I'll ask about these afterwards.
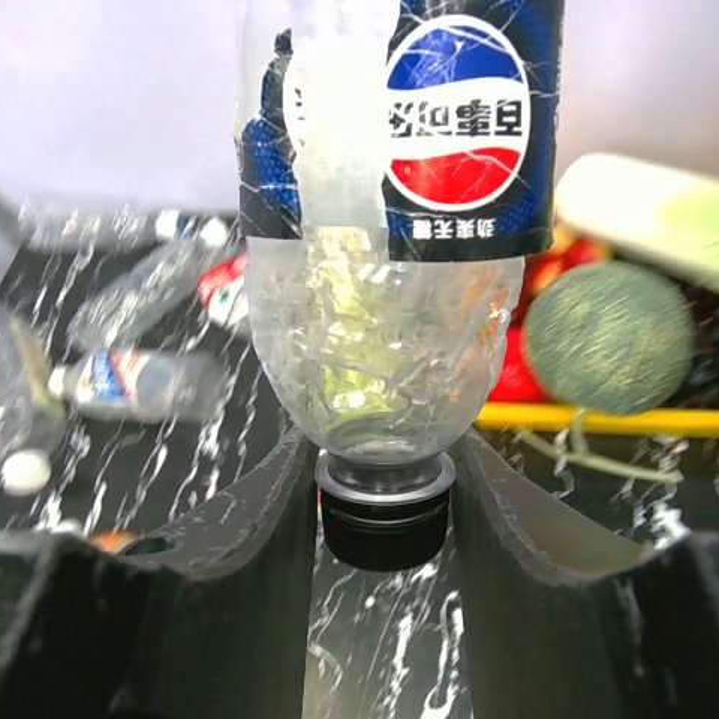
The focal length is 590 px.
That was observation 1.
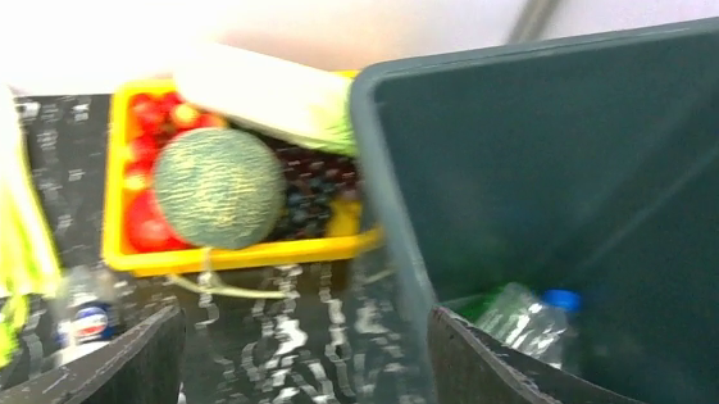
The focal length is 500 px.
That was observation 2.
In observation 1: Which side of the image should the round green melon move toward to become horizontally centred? Left
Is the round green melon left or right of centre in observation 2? Left
